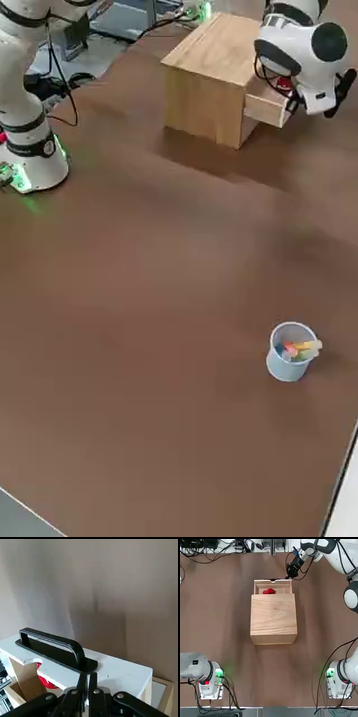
(1) So how far away from us is point column 105, row 587 in this picture? Reply in plain English.
Solution: I'd estimate 30.3 cm.
(2) Point column 18, row 709 or point column 119, row 559, which one's closer? Reply in plain English.
Solution: Pretty sure it's point column 18, row 709.
(3) Find the distance between point column 170, row 546 and point column 136, row 664. Reply in plain English.
Solution: I get 17.7 cm.
(4) 9 cm: is point column 136, row 664 farther than that from the camera?
Solution: yes
(5) If I'm looking through this camera, how far away is point column 170, row 546? Reply in plain English.
Solution: Point column 170, row 546 sits about 20.1 cm away.
(6) Range to point column 42, row 577? Reply in plain English.
Solution: The camera is 42.9 cm from point column 42, row 577.
